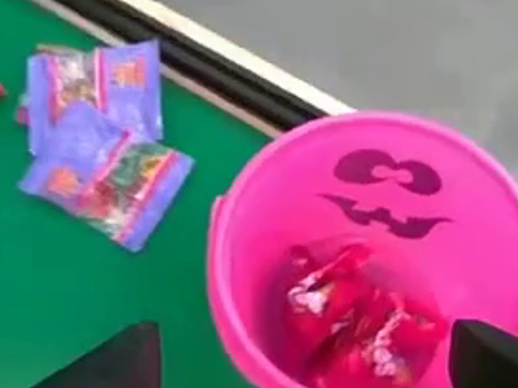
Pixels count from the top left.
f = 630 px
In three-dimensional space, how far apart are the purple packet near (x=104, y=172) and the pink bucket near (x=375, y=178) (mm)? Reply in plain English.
Taking depth into account, the purple packet near (x=104, y=172) and the pink bucket near (x=375, y=178) are 184 millimetres apart.

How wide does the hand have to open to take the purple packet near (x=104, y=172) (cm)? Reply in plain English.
The purple packet near (x=104, y=172) is approximately 6.7 centimetres in width.

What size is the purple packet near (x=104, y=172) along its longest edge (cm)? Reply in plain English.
The maximum extent of the purple packet near (x=104, y=172) is roughly 9.6 centimetres.

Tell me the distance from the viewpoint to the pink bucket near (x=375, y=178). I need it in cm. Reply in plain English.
The pink bucket near (x=375, y=178) lies at roughly 34.5 centimetres from the camera.

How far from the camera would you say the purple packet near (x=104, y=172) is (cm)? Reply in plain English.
The purple packet near (x=104, y=172) sits 41.9 centimetres from the camera.

